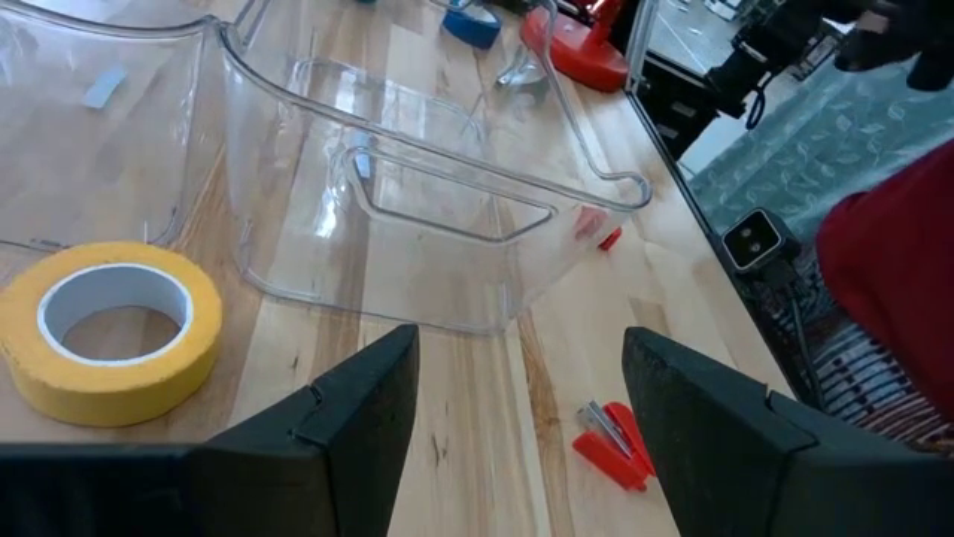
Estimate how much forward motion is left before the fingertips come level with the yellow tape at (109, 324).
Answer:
About 71 mm.
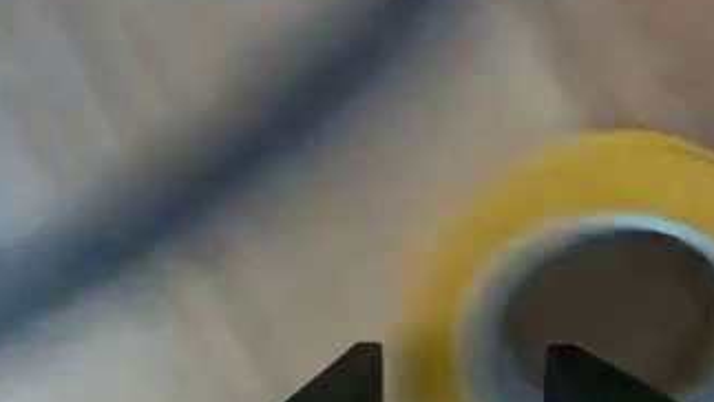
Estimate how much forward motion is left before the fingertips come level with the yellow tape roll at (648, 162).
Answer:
About 21 mm.
